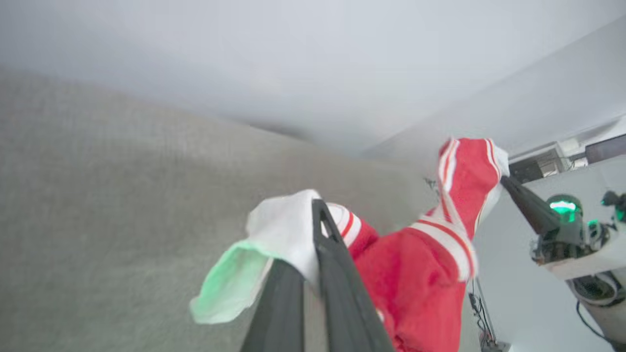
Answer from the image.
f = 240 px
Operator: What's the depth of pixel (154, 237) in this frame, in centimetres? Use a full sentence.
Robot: The camera sees pixel (154, 237) at a depth of 18.9 cm.
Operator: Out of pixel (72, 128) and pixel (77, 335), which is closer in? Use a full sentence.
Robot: In the depth comparison of pixel (72, 128) and pixel (77, 335), the closer one is pixel (77, 335).
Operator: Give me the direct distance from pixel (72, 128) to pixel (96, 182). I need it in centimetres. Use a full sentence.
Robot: The distance separating pixel (72, 128) and pixel (96, 182) is roughly 4.7 cm.
